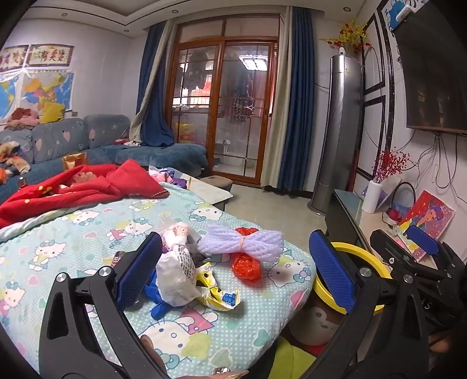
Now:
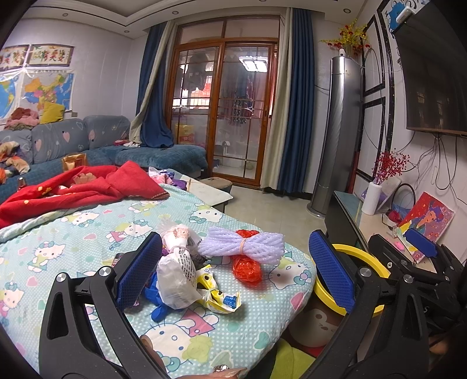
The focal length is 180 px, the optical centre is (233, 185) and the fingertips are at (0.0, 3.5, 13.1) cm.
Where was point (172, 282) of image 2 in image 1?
[171, 279]
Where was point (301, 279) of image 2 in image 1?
[300, 276]
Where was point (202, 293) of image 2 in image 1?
[202, 290]
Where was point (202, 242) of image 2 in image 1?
[201, 240]
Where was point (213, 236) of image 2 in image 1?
[212, 234]
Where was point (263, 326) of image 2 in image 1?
[262, 323]
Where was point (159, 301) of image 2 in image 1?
[159, 299]
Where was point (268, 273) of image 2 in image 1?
[268, 271]
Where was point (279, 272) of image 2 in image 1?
[278, 270]
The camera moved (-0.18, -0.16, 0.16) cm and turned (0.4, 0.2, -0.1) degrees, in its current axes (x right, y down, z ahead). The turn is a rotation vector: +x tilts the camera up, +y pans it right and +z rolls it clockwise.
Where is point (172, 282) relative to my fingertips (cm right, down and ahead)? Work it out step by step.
Match in image 1: (171, 279)
Lens distortion: too large to triangulate
Estimated depth ≈ 18.8 cm
Right of the camera ≈ -7.4 cm
Down from the camera ≈ 11.8 cm
Offset = (right, down, depth) − fingertips = (-7.4, 11.8, 18.8) − (0.0, 3.5, 13.1) = (-7.4, 8.3, 5.7) cm
Between the fingers? no
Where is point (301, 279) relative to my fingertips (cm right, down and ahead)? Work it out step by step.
Match in image 1: (300, 276)
Lens distortion: too large to triangulate
Estimated depth ≈ 28.1 cm
Right of the camera ≈ 12.4 cm
Down from the camera ≈ 17.1 cm
Offset = (right, down, depth) − fingertips = (12.4, 17.1, 28.1) − (0.0, 3.5, 13.1) = (12.4, 13.6, 15.0) cm
Between the fingers? no
